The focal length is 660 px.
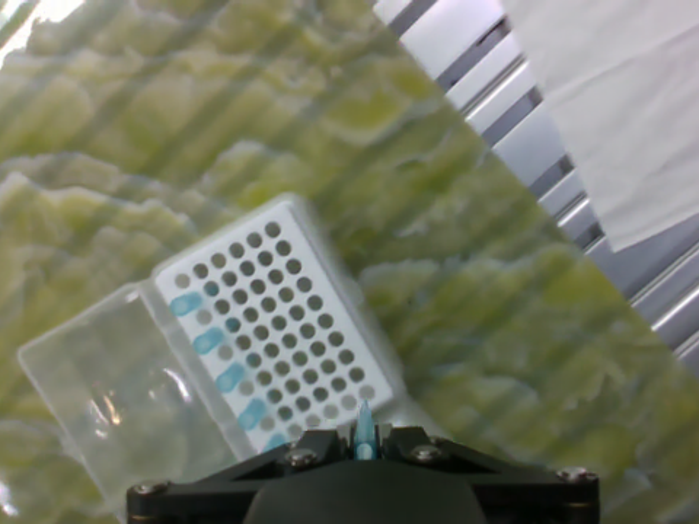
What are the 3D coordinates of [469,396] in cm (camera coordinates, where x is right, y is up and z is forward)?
(7.0, -7.9, 38.3)

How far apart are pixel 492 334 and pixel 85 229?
246mm

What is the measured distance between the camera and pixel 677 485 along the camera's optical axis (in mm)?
378

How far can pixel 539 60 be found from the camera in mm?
357

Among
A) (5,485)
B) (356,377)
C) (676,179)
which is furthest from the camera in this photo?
(5,485)

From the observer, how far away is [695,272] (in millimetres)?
365

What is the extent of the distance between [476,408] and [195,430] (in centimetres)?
16.8

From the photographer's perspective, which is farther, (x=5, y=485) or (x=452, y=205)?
(x=5, y=485)

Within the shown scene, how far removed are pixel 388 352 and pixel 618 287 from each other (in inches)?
5.41

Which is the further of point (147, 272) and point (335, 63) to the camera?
point (147, 272)

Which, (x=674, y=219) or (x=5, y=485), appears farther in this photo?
(x=5, y=485)

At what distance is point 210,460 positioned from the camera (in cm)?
40.2

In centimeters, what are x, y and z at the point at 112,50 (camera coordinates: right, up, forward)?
(-13.4, 12.0, 37.9)

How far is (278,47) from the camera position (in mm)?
370

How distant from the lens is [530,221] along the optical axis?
368 mm

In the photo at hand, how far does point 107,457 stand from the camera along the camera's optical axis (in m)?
0.409

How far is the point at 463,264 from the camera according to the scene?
0.375m

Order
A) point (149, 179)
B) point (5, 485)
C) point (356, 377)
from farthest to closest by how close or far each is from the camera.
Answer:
point (5, 485)
point (149, 179)
point (356, 377)

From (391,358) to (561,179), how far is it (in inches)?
5.44

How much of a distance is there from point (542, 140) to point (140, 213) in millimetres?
234

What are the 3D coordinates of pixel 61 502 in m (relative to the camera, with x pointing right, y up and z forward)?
(-0.177, -0.148, 0.416)

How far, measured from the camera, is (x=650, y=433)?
0.376 metres

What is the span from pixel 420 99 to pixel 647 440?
0.772ft
